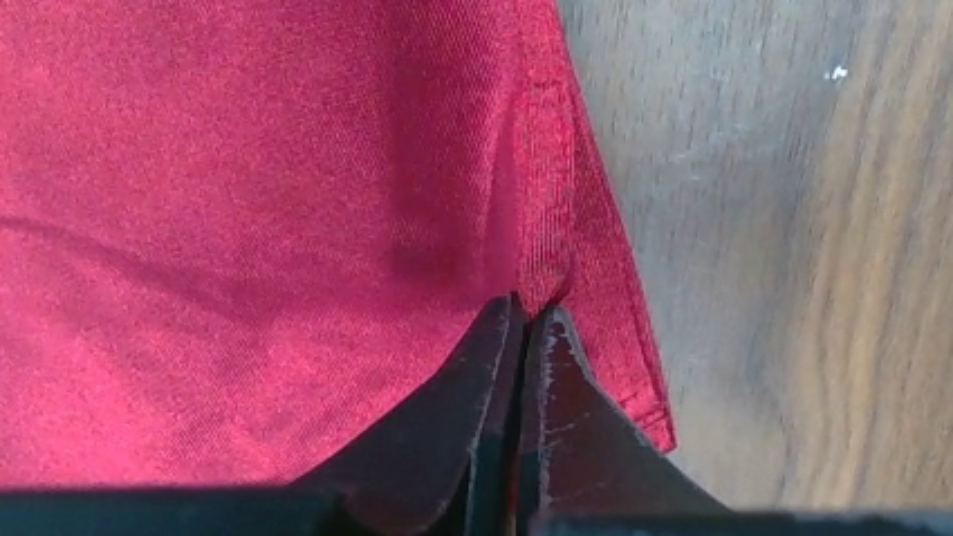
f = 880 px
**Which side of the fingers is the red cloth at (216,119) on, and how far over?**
Left by 2.0 inches

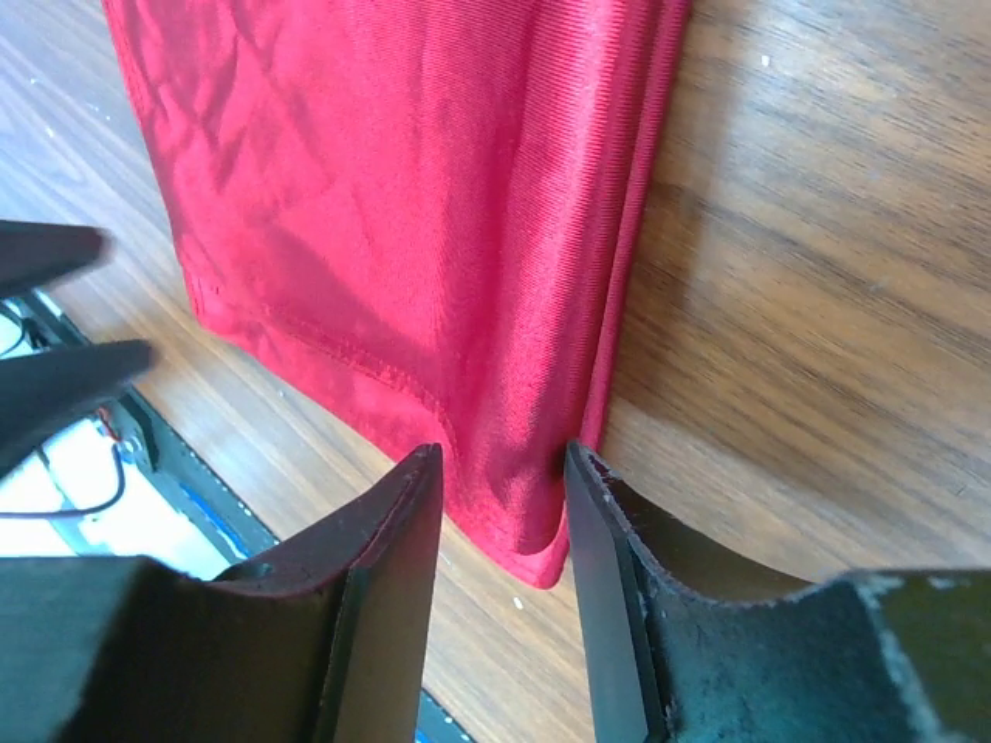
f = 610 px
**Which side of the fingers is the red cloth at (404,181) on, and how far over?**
Left by 1.1 inches

